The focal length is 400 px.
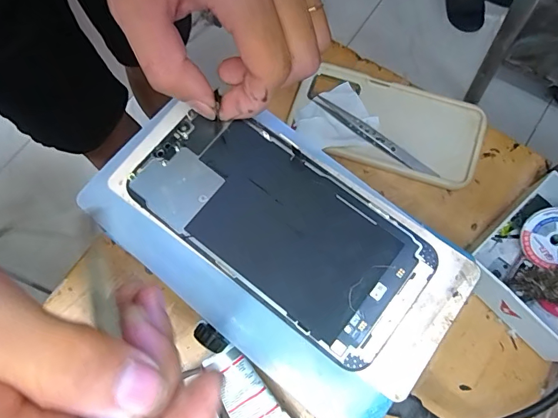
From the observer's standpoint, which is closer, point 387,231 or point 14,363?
point 14,363

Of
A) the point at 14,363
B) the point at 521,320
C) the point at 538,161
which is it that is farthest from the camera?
the point at 538,161

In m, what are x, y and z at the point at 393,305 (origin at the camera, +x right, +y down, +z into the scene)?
(0.056, 0.048, 0.194)

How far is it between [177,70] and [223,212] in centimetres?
7.3

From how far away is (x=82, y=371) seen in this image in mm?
119

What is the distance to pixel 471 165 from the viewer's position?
1.134ft

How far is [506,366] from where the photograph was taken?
301 millimetres

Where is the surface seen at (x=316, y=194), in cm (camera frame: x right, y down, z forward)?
(2.0, -0.7, 21.5)

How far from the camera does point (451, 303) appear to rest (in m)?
0.194

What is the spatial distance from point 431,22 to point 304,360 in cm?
132.4

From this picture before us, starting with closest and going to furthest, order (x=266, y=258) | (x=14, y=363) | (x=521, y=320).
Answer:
(x=14, y=363) < (x=266, y=258) < (x=521, y=320)

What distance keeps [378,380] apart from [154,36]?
19.3 centimetres

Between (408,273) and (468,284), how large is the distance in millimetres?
31

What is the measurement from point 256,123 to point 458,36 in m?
1.254

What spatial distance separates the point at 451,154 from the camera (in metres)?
0.354

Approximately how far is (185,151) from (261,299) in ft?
0.300

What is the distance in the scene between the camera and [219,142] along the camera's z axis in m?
0.228

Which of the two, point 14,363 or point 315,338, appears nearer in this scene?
point 14,363

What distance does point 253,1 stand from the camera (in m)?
0.179

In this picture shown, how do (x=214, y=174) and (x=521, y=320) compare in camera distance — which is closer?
(x=214, y=174)

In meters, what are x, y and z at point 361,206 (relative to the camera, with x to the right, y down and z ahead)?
(0.044, -0.001, 0.211)

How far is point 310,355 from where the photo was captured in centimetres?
19.2

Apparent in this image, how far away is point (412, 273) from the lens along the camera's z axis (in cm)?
19.7
